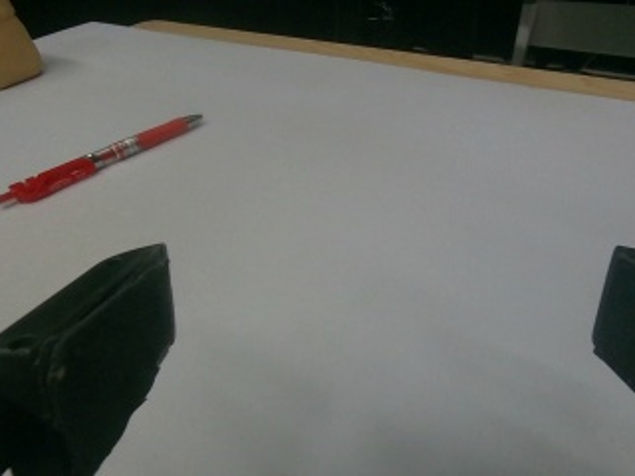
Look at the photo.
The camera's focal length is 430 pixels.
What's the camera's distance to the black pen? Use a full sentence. The camera can't see the black pen from here.
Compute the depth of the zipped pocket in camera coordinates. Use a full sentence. I don't see any zipped pocket in this image.
